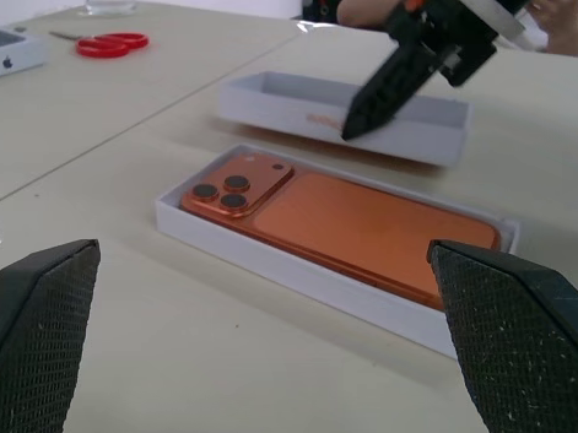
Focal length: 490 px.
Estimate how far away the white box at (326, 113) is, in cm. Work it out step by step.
Physical size ~ 17.4 cm
Edges: (220, 96), (466, 136)
Size in pixels = sqrt((466 - 220)**2 + (136 - 96)**2) = 249 px
Depth = focal length * physical size / size in pixels = 490 * 17.4 / 249 = 34.2 cm
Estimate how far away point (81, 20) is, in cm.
72.4
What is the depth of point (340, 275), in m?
0.216
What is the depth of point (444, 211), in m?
0.257
